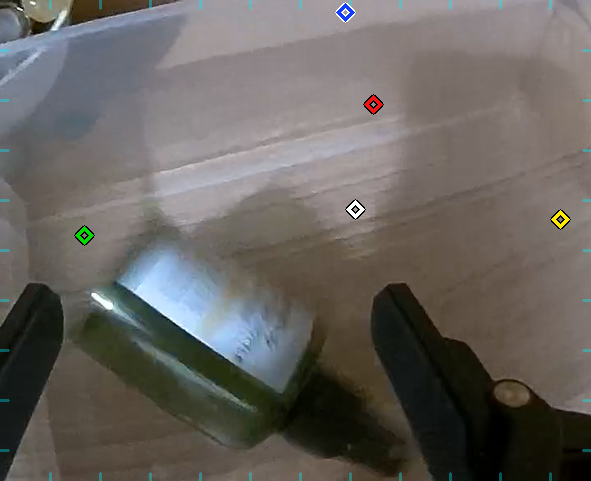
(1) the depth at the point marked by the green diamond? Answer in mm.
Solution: 175 millimeters
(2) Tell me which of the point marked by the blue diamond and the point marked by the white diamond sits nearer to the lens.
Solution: The point marked by the blue diamond
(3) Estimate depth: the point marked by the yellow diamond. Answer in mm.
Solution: 197 millimeters
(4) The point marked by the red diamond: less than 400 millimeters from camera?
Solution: Yes
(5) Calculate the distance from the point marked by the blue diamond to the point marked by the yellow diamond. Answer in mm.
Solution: 127 millimeters
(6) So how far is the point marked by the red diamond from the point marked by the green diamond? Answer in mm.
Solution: 125 millimeters
